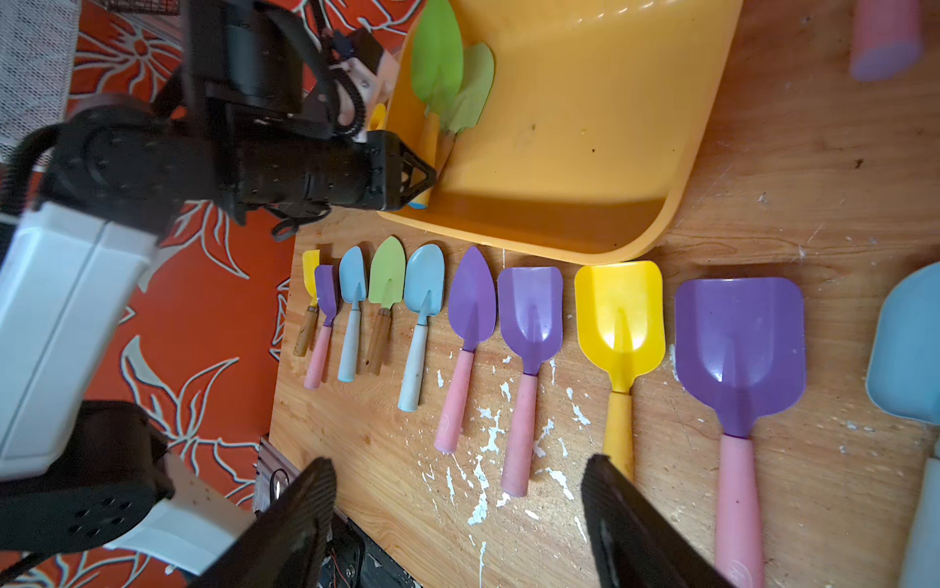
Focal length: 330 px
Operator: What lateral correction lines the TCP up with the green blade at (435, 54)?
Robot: Left by 3.4 cm.
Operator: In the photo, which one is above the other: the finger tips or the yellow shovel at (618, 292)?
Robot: The yellow shovel at (618, 292).
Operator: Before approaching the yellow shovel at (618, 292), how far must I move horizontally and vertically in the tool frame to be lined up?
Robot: Right by 13.2 cm, then down by 4.1 cm.
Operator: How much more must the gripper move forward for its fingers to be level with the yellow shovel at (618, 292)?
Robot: 18.6 cm.
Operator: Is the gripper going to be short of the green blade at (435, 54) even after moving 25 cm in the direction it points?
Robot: Yes.
